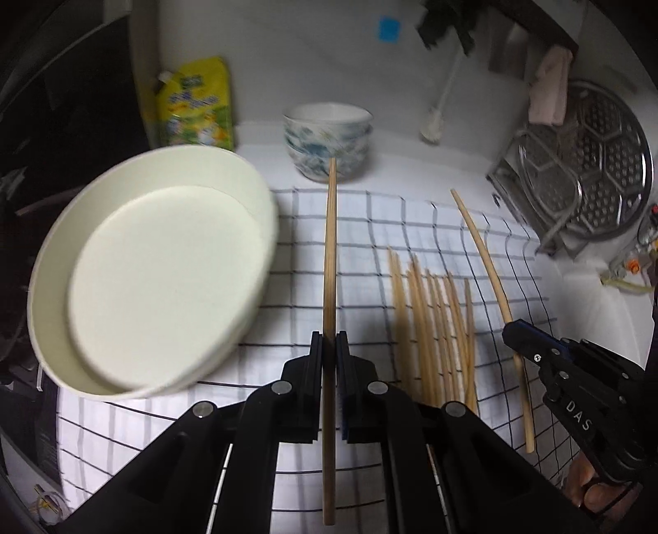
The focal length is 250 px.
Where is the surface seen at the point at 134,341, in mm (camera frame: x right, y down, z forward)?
(-176, 60, 172)

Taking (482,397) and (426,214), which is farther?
(426,214)

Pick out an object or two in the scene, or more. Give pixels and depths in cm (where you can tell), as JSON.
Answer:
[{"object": "checked cloth", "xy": [370, 229], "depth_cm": 30.8}, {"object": "white bench", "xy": [414, 167], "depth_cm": 42.0}, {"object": "pink cloth", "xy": [549, 90]}]

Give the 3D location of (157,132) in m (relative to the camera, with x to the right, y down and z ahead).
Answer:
(-0.282, -0.236, 0.294)

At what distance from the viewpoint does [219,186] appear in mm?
275

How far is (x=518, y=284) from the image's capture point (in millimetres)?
304

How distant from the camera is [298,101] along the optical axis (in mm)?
340

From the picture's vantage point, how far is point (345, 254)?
28.4cm

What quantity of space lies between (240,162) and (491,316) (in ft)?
1.136

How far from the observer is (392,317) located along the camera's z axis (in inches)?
9.89

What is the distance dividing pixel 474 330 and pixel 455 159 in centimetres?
36.6

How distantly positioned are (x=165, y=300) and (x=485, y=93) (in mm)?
582

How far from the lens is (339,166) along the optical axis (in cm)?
30.7

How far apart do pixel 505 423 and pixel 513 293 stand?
7.21 inches

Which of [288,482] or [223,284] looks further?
[223,284]

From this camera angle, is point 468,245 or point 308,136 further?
point 468,245

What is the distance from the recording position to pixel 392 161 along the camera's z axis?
41.8 centimetres

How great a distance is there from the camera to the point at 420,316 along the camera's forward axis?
0.254 metres
